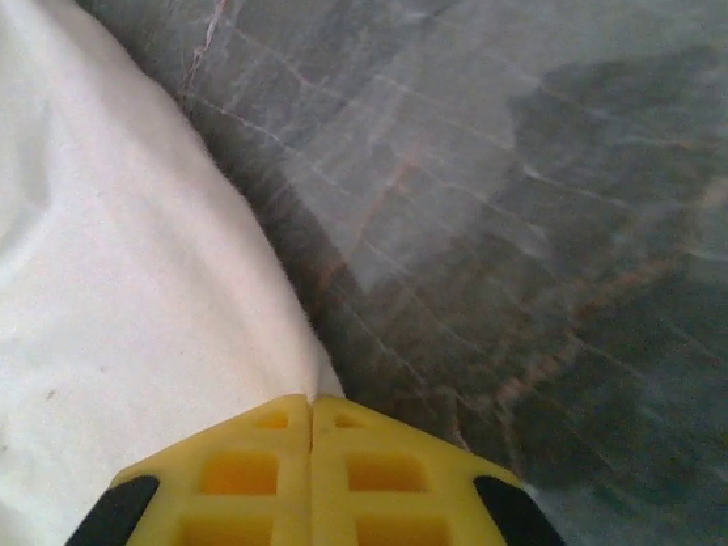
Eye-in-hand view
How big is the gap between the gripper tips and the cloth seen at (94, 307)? 6.3 cm
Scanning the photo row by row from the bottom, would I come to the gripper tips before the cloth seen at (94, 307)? yes
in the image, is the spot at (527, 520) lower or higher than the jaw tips lower
